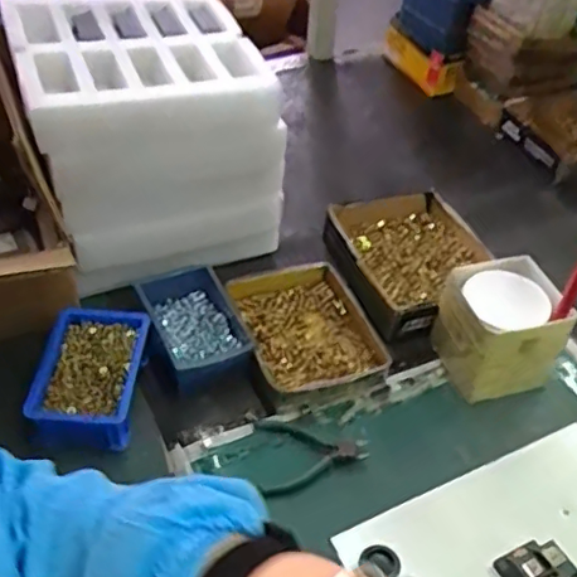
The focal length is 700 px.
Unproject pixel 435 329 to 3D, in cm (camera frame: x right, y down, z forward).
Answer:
(17.3, 4.8, 82.3)

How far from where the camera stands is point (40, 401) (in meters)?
0.664

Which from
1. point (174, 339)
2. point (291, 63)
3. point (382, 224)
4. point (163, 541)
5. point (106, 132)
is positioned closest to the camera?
point (163, 541)

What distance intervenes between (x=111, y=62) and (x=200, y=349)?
32.2 centimetres

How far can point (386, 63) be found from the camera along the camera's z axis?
1.379m

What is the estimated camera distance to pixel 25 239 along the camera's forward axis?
0.740m

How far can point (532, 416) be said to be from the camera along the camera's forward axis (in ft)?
2.537

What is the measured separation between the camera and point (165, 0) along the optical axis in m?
0.860

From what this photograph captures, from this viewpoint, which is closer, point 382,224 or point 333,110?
point 382,224

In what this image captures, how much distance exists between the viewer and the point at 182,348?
0.757 m

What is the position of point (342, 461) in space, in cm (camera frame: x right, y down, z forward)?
(5.3, 17.3, 69.3)

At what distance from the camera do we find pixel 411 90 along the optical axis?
132.4 centimetres

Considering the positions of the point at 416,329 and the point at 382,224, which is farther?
the point at 382,224

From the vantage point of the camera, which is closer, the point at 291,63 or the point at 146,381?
the point at 146,381

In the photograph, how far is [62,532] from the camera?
30.8 cm

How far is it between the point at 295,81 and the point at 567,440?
2.930ft

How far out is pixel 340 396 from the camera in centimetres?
75.8

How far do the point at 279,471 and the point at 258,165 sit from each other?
0.340 m

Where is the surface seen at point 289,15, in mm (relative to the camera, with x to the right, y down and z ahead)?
(2, -810, 2122)

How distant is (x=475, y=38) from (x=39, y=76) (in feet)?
2.588

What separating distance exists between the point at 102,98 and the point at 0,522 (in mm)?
470

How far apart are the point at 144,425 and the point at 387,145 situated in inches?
24.43

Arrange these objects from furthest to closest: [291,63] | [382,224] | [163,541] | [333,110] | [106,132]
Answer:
[291,63] → [333,110] → [382,224] → [106,132] → [163,541]
